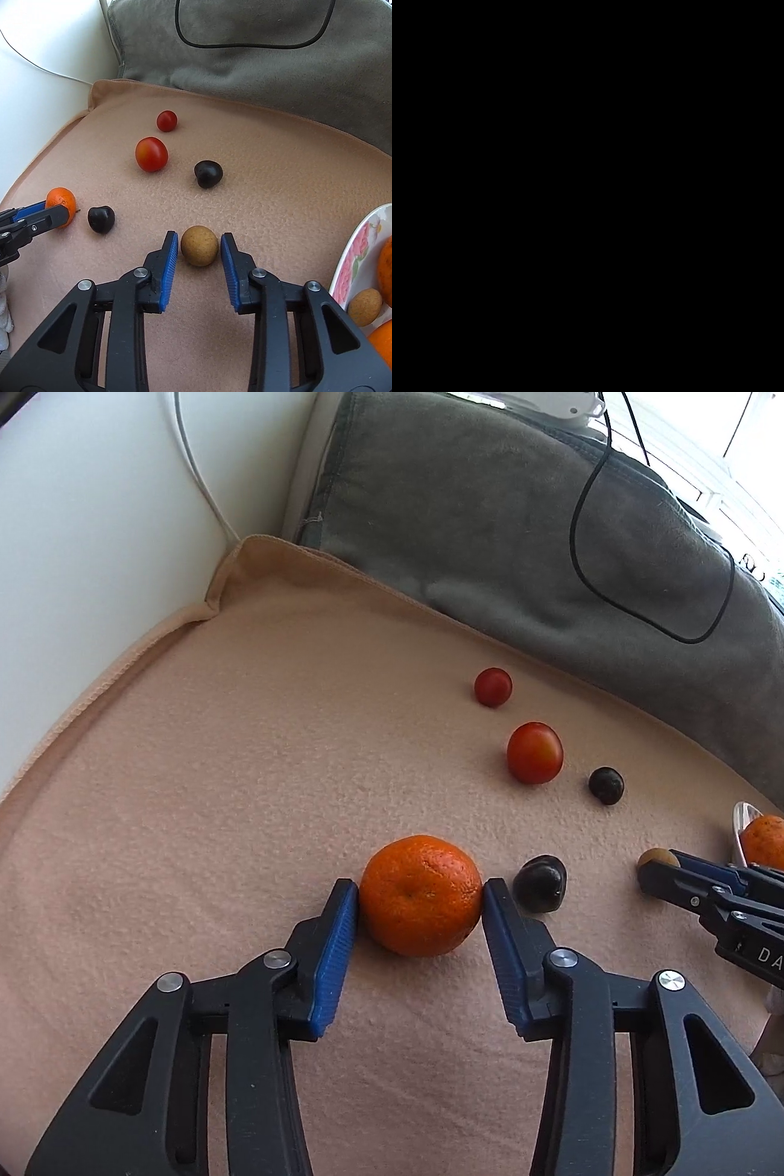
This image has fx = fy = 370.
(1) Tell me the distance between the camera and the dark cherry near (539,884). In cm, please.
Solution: 13.5 cm.
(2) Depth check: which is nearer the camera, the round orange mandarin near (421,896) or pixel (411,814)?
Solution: The round orange mandarin near (421,896).
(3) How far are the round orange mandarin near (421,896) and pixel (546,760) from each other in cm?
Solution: 11.5 cm.
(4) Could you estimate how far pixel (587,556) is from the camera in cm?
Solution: 20.4 cm.
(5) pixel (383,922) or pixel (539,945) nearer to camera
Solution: Pixel (539,945).
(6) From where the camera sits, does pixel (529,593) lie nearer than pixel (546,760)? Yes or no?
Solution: No.
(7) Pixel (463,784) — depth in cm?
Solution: 17.8 cm.
